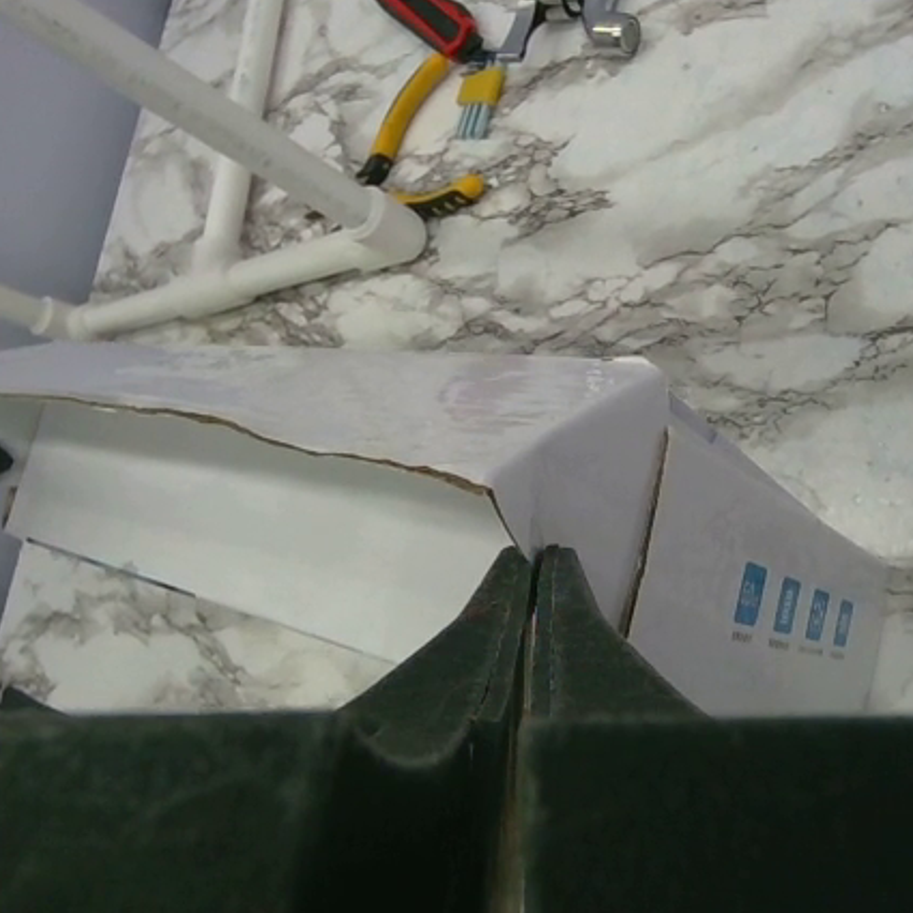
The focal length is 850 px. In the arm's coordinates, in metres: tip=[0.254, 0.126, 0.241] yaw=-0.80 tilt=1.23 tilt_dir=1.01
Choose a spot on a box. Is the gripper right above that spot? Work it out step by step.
Box: pixel (327, 493)
Where the gripper would land: (845, 630)
Offset right in the image ≈ -0.088 m
Offset up in the image ≈ 0.030 m
Image right, in the arm's axes = (cos(yaw), sin(yaw)) = (cos(-0.80), sin(-0.80)) = (0.697, -0.717)
Image up, in the arm's axes = (-sin(yaw), cos(yaw)) = (0.717, 0.697)
Move = offset right × image right + offset up × image up = -0.088 × (0.697, -0.717) + 0.030 × (0.717, 0.697) = (-0.040, 0.084) m
Goal = tip + move = (0.254, 0.126) + (-0.040, 0.084) = (0.214, 0.210) m
Length of the move = √((-0.040)² + 0.084²) = 0.093 m
Lined up (within 0.02 m)? 0.093 ≥ 0.02, so no
